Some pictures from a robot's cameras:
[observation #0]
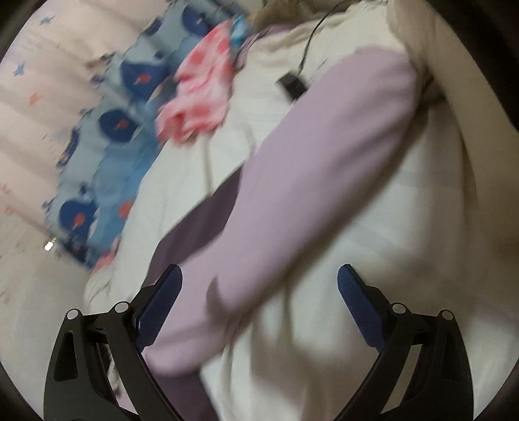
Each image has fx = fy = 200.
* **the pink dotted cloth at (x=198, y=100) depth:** 50.2 cm
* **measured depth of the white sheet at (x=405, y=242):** 11.0 cm
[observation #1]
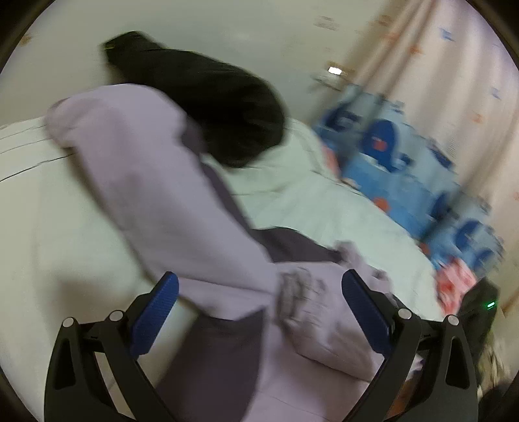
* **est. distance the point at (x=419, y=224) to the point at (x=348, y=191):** 49.3 cm
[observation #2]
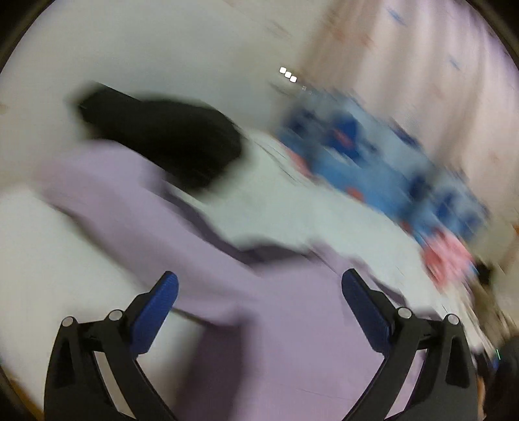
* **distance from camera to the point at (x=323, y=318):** 31.2 cm
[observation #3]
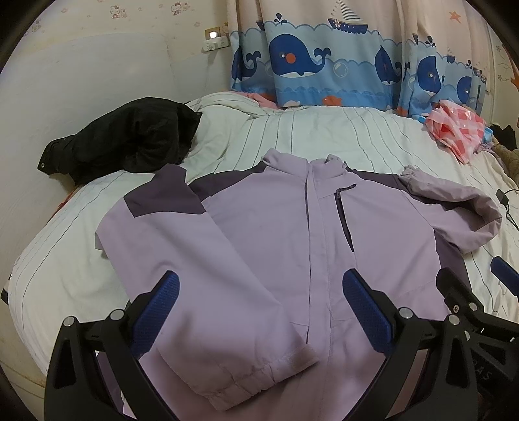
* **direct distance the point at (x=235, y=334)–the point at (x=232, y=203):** 22.0 cm
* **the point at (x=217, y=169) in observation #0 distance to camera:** 36.9 cm
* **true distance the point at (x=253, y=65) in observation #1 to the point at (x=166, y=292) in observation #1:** 122.5 cm
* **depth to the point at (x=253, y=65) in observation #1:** 90.9 cm
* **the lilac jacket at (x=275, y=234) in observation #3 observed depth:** 27.8 cm
